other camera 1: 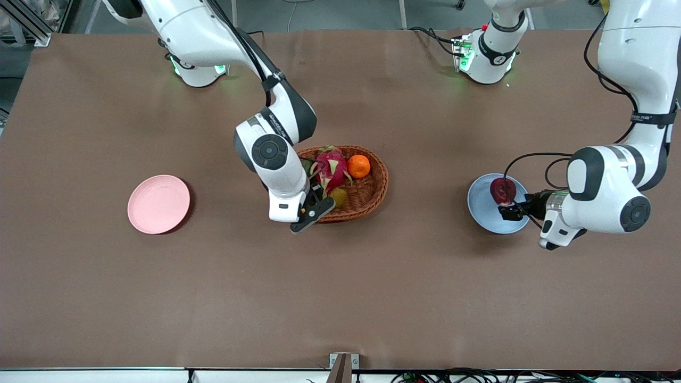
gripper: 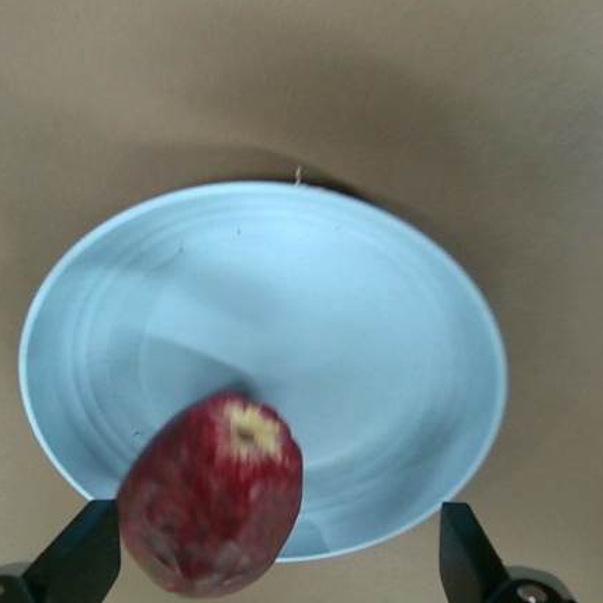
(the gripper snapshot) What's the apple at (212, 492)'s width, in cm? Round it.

That'd be about 7 cm.

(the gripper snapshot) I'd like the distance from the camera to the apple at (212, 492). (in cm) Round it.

The apple at (212, 492) sits about 19 cm away.

